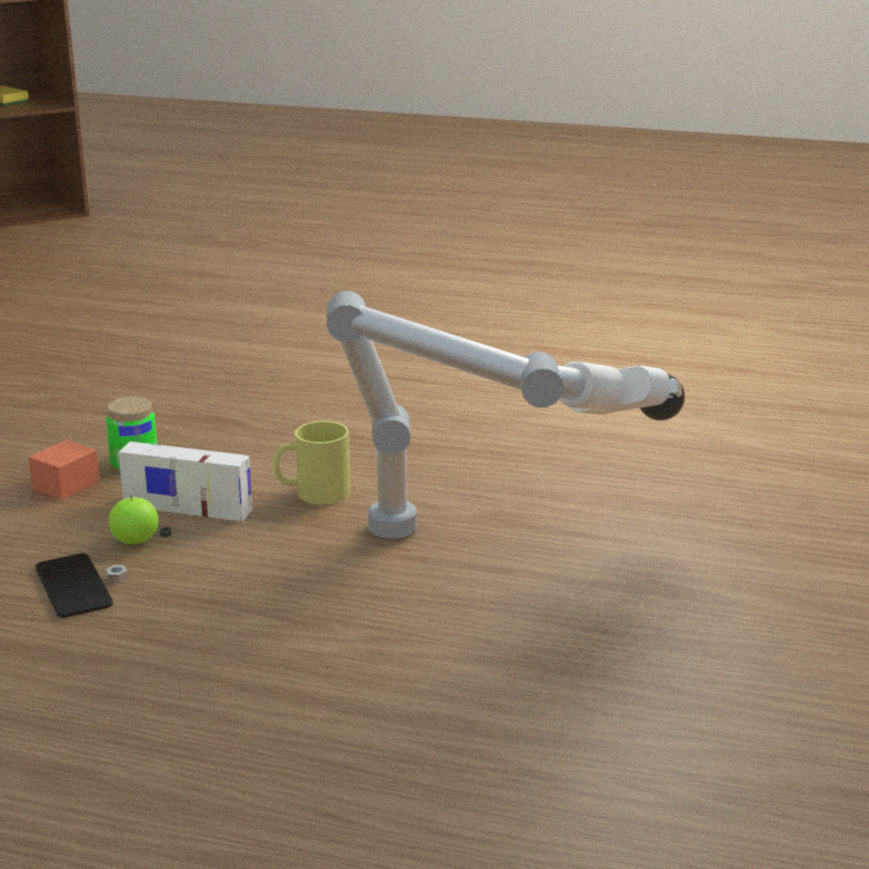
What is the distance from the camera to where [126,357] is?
2.823 metres

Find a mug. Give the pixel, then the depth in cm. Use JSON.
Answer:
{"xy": [319, 462], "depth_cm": 223.3}

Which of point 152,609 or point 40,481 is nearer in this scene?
point 152,609

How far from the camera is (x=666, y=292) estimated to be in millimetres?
3161

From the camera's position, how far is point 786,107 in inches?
174.08

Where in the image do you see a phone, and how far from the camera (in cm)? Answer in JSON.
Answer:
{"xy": [73, 585], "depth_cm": 202.5}

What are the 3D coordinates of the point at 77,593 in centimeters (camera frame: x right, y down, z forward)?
(-48.2, 21.4, 200.6)

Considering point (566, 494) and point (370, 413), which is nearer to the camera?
point (370, 413)

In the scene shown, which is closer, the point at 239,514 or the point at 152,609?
the point at 152,609

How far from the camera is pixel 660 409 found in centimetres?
209.5

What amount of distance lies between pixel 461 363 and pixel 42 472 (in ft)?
2.415

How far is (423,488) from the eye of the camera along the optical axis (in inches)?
90.93

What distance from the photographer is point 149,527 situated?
2.123 meters

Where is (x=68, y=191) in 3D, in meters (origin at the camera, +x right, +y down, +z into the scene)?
(-0.941, -0.624, 3.814)

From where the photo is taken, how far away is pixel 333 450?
2230 mm

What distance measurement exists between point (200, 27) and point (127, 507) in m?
3.130

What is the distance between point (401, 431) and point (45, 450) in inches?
23.69

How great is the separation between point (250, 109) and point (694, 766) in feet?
11.763

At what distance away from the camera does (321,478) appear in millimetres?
2243
